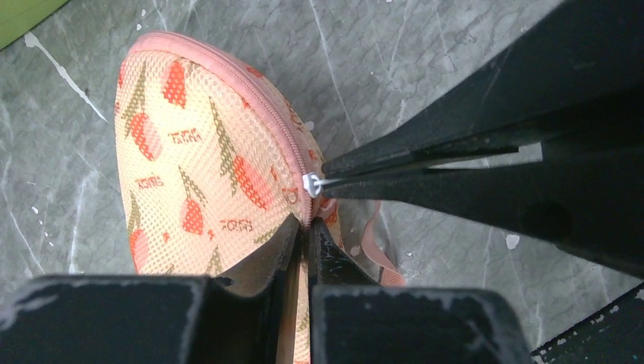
Camera distance of the spot at column 327, row 163?
=> 12.0 centimetres
What is the Euclidean distance between the spot at column 184, row 302 and the spot at column 156, row 94?
=> 14.9 centimetres
I'd like the distance from the camera to the spot at column 184, row 302.
=> 3.3 centimetres
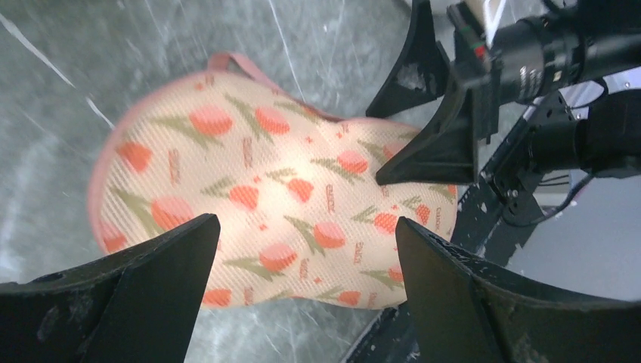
Camera distance of the spot at column 541, row 242?
=> 45.1 centimetres
What is the Euclidean distance between the spot at column 311, row 295 and the spot at column 254, row 76?
=> 19.7 centimetres
I'd like the distance from the camera to the spot at column 488, row 55.
=> 20.0 centimetres
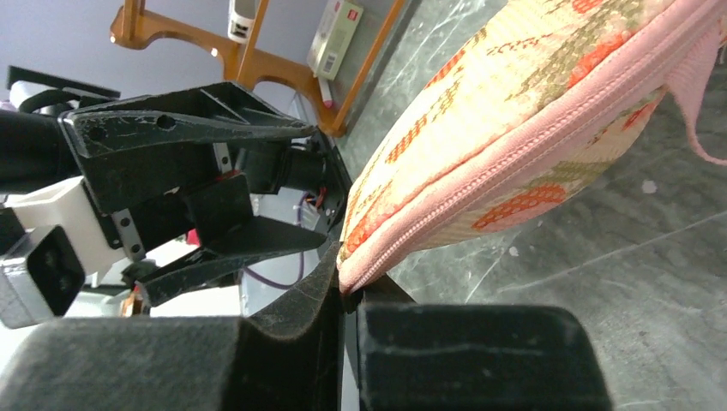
Camera distance of the spot at column 326, row 296?
=> 8.7 centimetres
What is the Euclidean distance between the spot at column 92, row 45 and the spot at column 41, row 135?
=> 53.1 centimetres
I'd like the distance from the camera to the spot at column 78, row 194.
=> 21.1 centimetres
